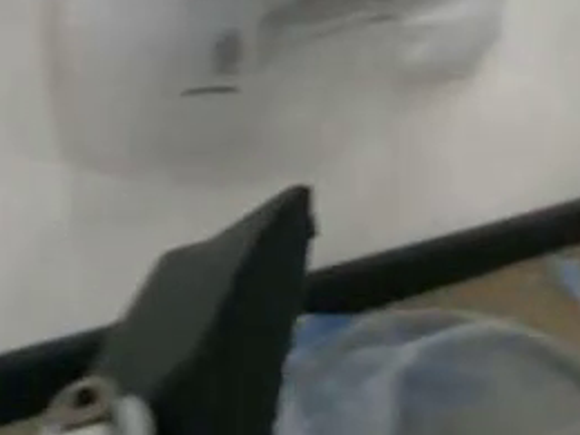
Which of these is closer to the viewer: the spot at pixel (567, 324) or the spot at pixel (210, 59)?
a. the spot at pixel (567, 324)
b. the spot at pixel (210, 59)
b.
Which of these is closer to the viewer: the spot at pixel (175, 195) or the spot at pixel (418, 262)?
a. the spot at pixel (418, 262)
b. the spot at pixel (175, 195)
b.
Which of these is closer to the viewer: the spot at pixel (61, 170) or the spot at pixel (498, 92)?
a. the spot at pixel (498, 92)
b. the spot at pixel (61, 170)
b.
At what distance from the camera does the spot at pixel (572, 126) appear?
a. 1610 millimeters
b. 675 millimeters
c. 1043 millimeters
b.
